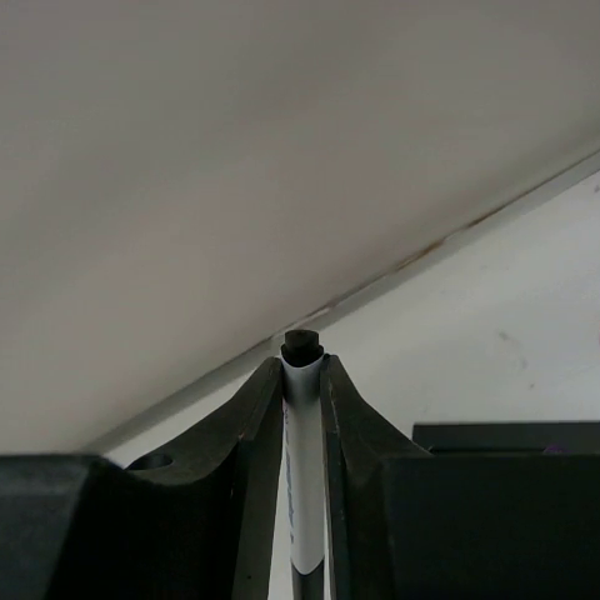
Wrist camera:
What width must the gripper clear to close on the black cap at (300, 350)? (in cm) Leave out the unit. 1.2
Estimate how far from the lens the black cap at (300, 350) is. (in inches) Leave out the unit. 5.7
